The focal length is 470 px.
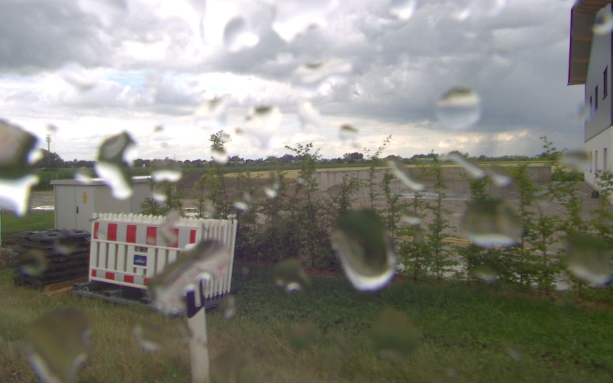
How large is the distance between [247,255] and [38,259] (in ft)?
11.1

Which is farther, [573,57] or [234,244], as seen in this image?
[573,57]

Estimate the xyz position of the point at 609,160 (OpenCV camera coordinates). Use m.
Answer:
(12.67, -1.28, 20.90)

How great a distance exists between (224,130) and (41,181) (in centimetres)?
4519

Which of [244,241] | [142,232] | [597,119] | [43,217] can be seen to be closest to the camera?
[142,232]

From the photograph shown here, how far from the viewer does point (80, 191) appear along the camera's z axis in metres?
12.8

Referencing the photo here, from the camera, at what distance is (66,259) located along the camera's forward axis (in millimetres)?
7424

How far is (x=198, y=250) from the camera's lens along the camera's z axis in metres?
6.12

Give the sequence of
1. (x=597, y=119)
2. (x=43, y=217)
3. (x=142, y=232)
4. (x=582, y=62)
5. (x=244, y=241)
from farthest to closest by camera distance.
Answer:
(x=582, y=62) > (x=597, y=119) > (x=43, y=217) > (x=244, y=241) > (x=142, y=232)

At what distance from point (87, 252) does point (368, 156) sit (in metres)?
4.92

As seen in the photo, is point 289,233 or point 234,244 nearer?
point 234,244

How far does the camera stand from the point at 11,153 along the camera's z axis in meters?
17.0

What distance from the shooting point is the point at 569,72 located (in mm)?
38375

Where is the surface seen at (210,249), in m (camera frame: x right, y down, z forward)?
(-1.31, 0.75, 6.30)

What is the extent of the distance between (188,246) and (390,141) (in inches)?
136

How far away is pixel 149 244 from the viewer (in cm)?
655

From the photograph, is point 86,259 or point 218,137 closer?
point 86,259

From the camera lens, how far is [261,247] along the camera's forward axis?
814cm

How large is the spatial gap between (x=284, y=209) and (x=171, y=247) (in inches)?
89.8

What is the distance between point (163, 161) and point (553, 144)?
21.5 feet

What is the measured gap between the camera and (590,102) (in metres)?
33.4

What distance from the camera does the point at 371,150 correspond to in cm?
732

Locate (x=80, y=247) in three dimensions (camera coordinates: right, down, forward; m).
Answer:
(-3.81, 0.91, 7.69)
